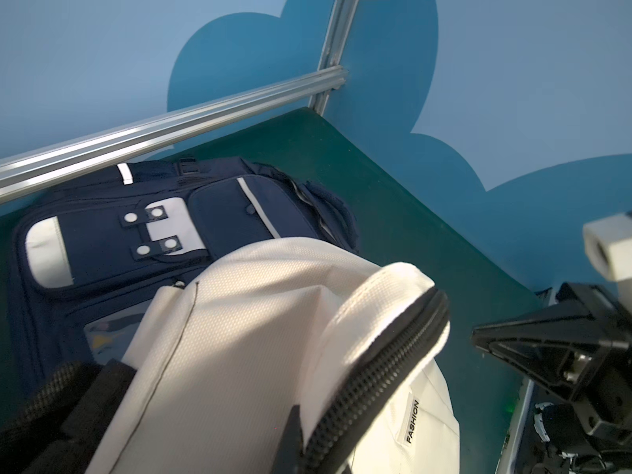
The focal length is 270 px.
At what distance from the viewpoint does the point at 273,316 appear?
146mm

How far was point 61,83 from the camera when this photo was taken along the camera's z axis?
1.101ft

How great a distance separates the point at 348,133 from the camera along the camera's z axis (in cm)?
71.7

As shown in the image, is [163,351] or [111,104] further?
[111,104]

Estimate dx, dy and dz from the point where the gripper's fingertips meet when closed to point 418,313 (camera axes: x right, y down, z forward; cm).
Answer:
(4.0, -2.7, 0.6)

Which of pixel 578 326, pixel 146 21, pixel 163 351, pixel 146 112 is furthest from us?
pixel 146 112

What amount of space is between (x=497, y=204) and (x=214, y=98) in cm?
61.2

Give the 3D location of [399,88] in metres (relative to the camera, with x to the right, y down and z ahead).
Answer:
(0.183, -0.303, 0.595)

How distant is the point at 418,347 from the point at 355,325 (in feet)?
0.07

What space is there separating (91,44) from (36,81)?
76 mm

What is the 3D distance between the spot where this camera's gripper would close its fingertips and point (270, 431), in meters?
0.05

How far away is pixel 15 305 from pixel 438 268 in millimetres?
623

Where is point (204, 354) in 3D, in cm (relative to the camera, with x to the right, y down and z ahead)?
(-5.8, 5.7, 13.4)

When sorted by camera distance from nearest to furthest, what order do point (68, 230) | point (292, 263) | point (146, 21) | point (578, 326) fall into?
point (292, 263) → point (578, 326) → point (68, 230) → point (146, 21)

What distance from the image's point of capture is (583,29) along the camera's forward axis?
0.40 meters

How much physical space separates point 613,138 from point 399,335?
0.59m

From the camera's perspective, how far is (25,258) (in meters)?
0.28

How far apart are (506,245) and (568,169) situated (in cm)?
17.8

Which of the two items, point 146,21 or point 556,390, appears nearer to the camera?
point 556,390

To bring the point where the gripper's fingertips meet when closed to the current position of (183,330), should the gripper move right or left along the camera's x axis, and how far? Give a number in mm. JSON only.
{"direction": "left", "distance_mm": 68}

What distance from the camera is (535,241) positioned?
1.847ft

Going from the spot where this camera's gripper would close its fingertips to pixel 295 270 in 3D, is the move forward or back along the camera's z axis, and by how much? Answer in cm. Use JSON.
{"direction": "forward", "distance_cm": 6.6}

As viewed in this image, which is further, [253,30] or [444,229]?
[444,229]

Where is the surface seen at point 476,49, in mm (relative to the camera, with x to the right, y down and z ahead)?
(284, -310, 486)

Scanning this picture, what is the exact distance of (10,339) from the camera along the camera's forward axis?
27.8cm

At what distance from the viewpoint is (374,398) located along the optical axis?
0.08 metres

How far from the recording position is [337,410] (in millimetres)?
74
